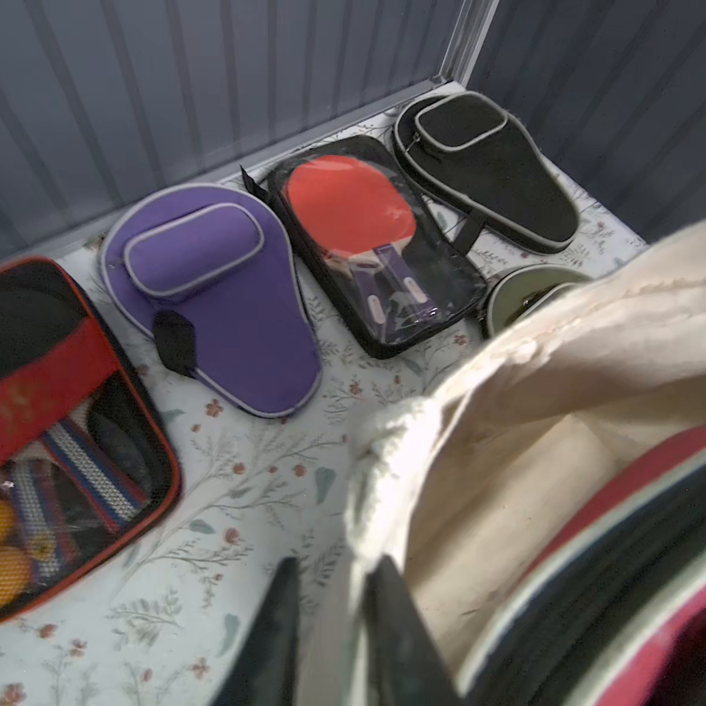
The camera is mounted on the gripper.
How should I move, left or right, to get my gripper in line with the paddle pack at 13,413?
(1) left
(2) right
1

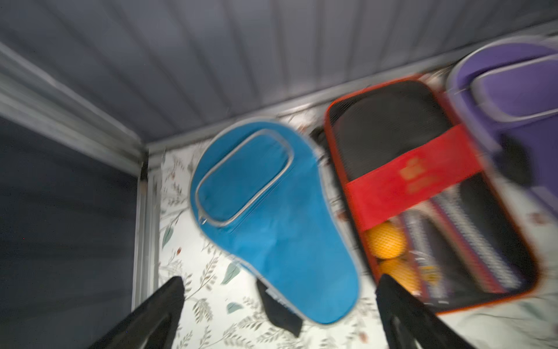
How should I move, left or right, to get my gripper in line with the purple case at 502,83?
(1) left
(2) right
2

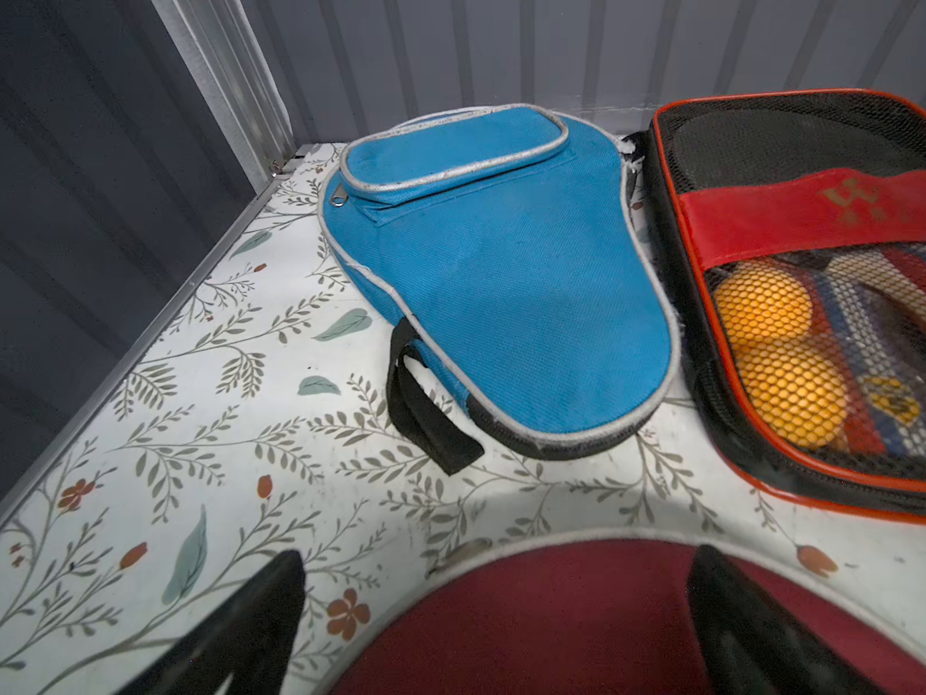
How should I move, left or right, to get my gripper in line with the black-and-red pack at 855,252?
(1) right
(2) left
1

